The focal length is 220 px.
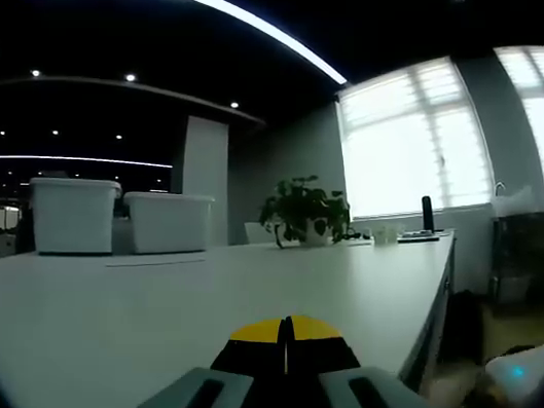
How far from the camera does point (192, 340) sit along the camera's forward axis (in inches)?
4.99

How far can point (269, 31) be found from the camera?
1523mm

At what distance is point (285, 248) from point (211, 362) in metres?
0.819

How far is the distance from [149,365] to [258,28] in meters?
2.180

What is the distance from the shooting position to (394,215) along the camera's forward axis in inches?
80.49

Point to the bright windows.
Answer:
[434,137]

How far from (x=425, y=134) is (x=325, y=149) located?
1.355 meters

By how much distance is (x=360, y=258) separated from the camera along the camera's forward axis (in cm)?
48.7

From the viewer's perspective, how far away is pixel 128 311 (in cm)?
16.7

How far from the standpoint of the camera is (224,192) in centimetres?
335.5

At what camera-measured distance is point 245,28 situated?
6.559ft

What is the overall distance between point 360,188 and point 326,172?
0.544 m

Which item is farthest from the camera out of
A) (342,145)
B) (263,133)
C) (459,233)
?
(263,133)

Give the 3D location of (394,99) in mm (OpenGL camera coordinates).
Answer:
(1427, 1271, -2065)

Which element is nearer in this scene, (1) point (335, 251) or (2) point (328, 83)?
(1) point (335, 251)

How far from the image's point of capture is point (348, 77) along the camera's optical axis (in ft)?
8.127

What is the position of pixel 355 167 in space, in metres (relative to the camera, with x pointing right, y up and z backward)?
(1.014, 0.461, -2.500)

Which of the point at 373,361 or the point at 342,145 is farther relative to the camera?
the point at 342,145
